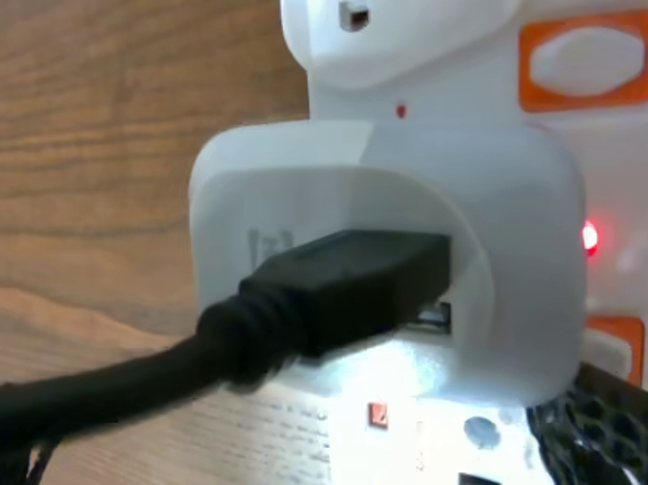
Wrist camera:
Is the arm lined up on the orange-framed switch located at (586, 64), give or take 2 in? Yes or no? no
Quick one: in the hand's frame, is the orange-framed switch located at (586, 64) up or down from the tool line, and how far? up: 61 mm
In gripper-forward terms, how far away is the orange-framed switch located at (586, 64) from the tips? around 19 mm
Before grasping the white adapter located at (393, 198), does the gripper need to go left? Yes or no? no
